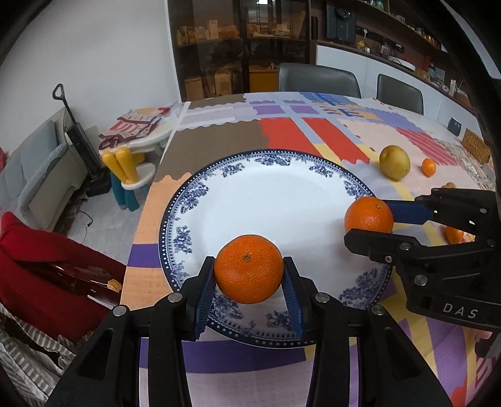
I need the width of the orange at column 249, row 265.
about 1.5 inches
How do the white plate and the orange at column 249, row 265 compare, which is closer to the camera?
the orange
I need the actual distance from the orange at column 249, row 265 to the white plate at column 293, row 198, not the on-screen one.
about 4.6 inches
